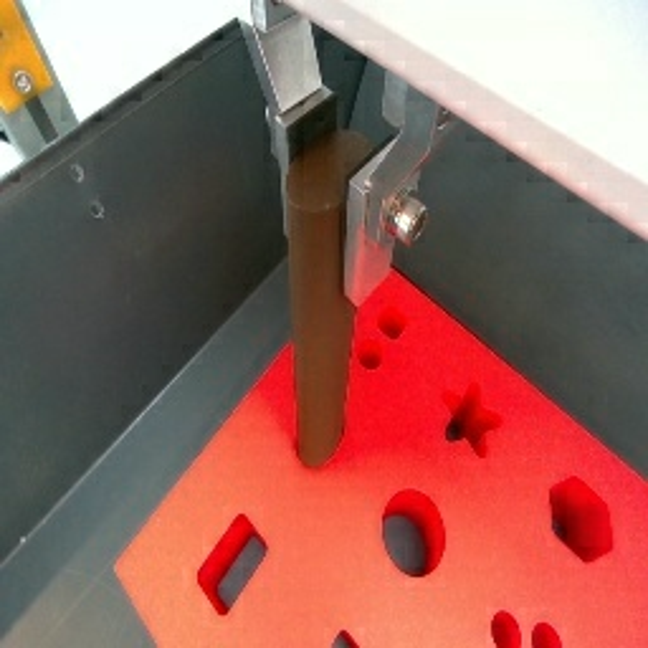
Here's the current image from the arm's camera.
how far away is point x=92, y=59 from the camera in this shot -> 0.503 metres
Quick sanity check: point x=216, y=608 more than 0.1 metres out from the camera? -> yes
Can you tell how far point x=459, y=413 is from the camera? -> 0.271 metres
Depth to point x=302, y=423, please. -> 0.203 metres
